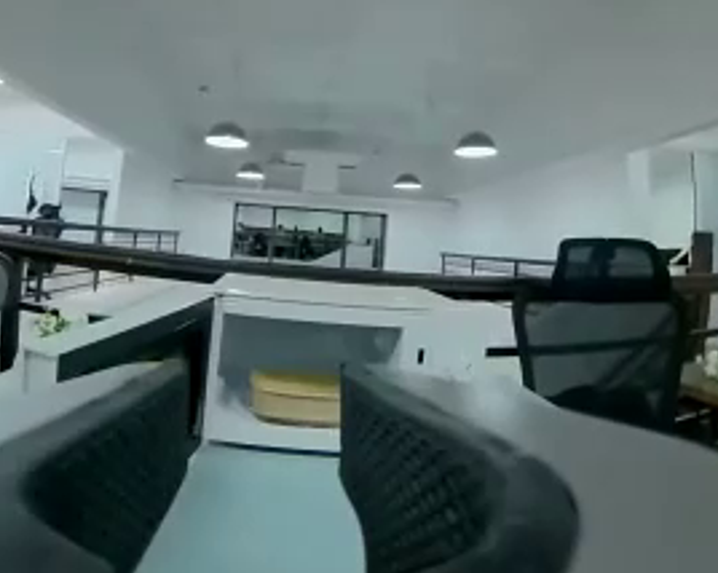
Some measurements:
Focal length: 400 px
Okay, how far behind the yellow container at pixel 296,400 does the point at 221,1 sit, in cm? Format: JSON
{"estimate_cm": 240.3}
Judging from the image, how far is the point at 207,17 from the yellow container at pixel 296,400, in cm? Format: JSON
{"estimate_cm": 411.4}
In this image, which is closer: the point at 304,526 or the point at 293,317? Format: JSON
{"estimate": "point at 304,526"}
